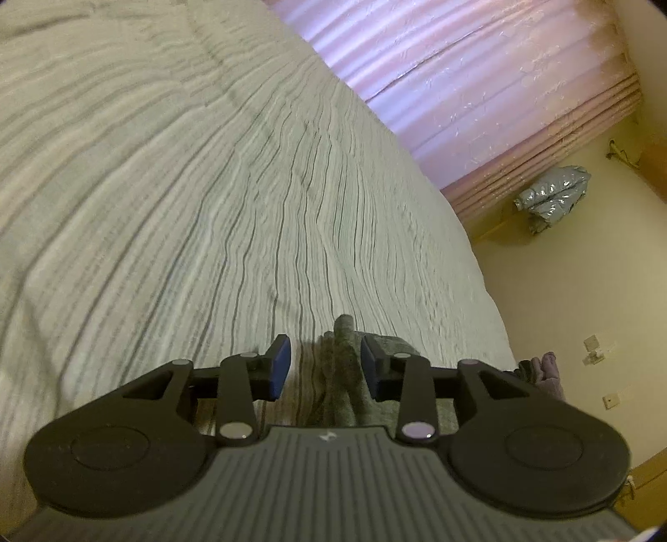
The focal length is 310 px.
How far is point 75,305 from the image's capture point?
8.4 centimetres

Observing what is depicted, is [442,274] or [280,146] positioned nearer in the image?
[280,146]

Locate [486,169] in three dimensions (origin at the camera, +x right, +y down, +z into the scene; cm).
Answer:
(94.8, -65.1, 164.1)

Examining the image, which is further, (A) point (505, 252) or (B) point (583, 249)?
(A) point (505, 252)

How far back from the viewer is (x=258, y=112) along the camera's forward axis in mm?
301

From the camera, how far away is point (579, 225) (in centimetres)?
163.8

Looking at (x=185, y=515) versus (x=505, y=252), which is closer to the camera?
(x=185, y=515)

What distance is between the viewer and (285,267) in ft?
0.70

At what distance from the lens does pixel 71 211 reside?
0.310 feet

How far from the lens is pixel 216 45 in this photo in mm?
297

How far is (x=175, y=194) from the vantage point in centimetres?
15.4

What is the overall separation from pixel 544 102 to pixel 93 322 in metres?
2.21

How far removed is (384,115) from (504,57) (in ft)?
2.72

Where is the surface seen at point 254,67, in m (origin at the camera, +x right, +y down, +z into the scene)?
(-0.111, -0.302, 0.362)

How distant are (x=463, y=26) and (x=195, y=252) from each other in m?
1.79

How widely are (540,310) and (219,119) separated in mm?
2117

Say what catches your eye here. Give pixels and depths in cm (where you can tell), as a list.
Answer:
- grey-green garment (340, 375)
- striped bed cover (188, 188): 16.5 cm
- silver jacket (550, 196): 157.4 cm

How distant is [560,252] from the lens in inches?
67.41
